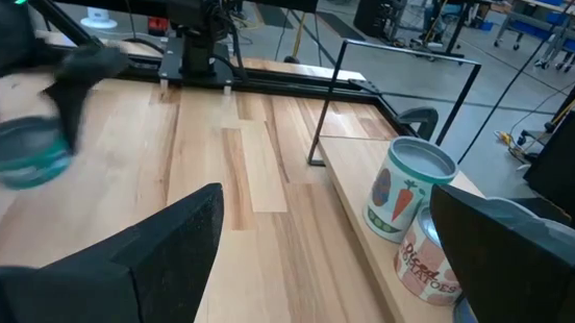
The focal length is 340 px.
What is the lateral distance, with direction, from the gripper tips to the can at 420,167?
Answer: Right: 9.8 cm
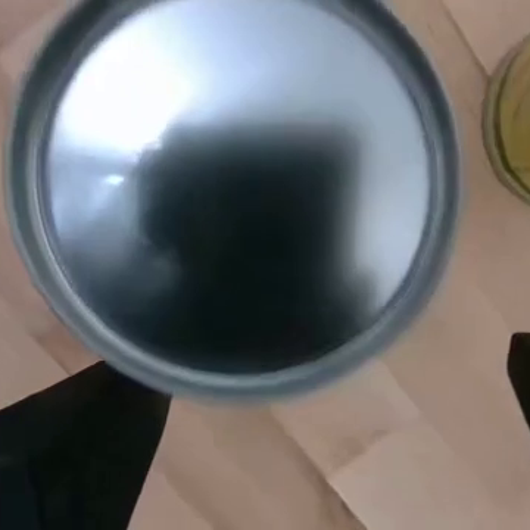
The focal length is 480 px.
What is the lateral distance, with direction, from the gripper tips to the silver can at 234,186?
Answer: Left: 2.1 cm
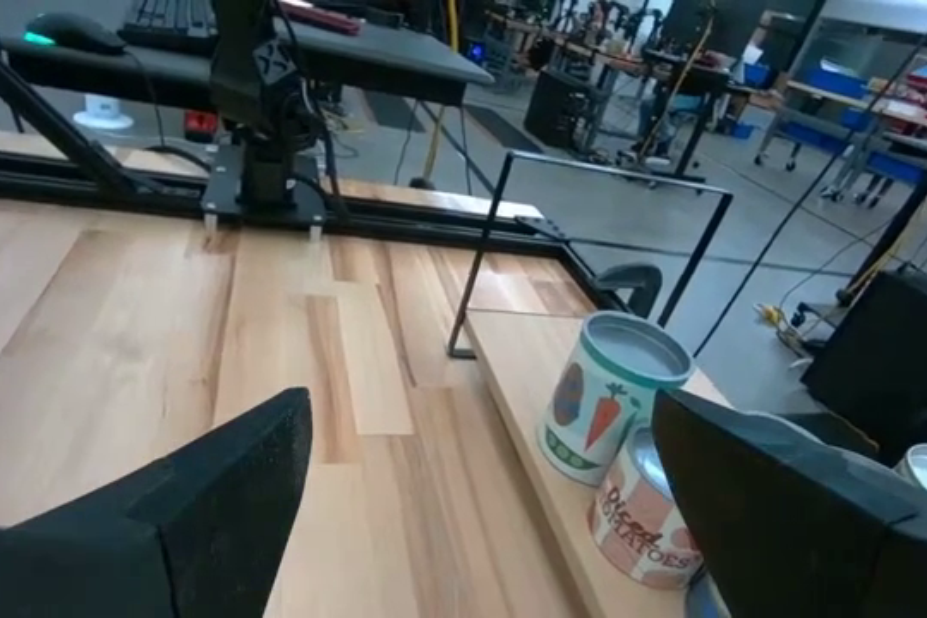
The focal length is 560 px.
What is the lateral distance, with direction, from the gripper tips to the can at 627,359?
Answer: Right: 9.4 cm
